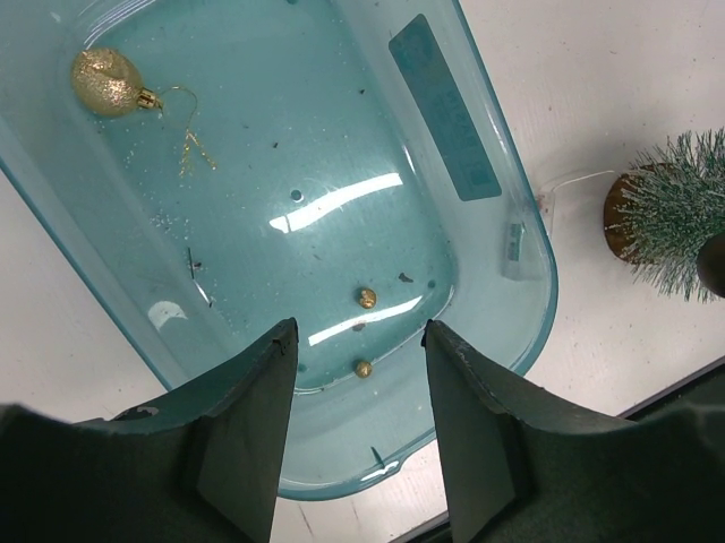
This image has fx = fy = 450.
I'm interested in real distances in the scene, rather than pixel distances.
Length of the straight line joining pixel (496,464) and pixel (466,54)?
about 10.1 inches

Pixel (324,238) from pixel (577,85), distance?
about 10.3 inches

I want the one farther from the camera, pixel (496,464) or pixel (702,231).
pixel (702,231)

Let me check the distance from pixel (79,97) to pixel (231,455).
about 10.7 inches

Pixel (577,85) is how far from the camera?
about 15.1 inches

What's the range from the camera to pixel (466,54)?
about 10.3 inches

